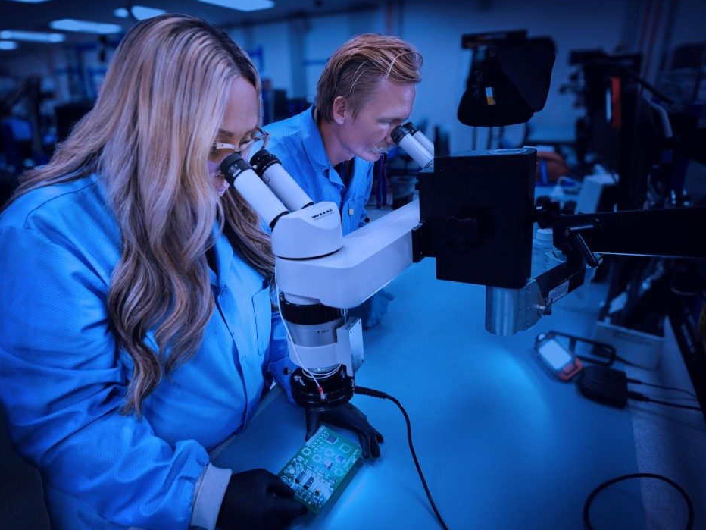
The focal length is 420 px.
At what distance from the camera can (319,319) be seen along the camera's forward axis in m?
0.54

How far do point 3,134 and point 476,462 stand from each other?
5.16 m

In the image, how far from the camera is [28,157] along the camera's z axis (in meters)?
4.36

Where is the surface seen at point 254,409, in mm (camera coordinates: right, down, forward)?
(-232, 335, 974)

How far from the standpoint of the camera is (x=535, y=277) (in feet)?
2.00

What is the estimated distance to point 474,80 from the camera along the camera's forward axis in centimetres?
62

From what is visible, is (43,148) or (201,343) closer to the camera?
(201,343)

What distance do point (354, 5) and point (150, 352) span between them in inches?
335

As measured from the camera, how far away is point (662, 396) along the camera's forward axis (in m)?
1.11

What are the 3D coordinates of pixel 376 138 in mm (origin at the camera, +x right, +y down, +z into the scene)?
(70, -404, 1358)

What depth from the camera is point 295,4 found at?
24.2 ft

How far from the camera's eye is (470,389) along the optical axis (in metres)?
1.07

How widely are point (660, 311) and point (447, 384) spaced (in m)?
0.76

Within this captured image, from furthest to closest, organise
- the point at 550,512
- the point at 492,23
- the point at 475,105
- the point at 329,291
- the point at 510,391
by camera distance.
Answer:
the point at 492,23 > the point at 510,391 > the point at 550,512 > the point at 475,105 > the point at 329,291

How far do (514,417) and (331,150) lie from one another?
40.5 inches

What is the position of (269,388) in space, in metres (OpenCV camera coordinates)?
(-0.22, 0.32, 1.08)

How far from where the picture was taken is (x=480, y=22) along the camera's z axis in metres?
7.17

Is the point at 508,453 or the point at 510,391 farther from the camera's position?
the point at 510,391

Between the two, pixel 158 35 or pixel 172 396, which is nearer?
pixel 158 35

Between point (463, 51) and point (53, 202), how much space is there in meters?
7.84

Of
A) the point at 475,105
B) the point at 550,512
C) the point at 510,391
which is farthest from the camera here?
the point at 510,391

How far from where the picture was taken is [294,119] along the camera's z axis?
1573mm

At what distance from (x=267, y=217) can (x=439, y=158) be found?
225mm
